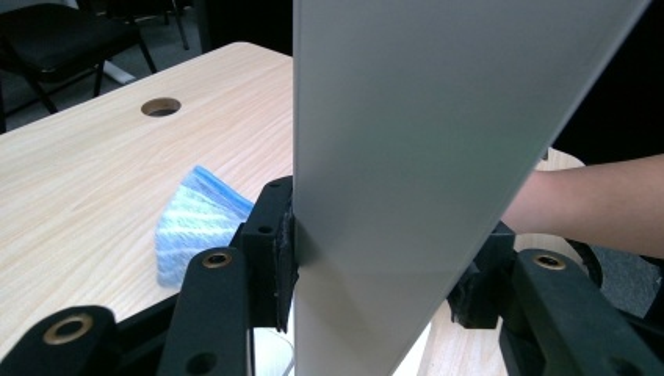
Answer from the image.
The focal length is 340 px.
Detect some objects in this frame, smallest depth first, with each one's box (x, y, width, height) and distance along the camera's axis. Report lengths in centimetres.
- blue face mask: [155, 166, 99, 122]; 26.2 cm
- black chair: [0, 3, 157, 110]; 100.3 cm

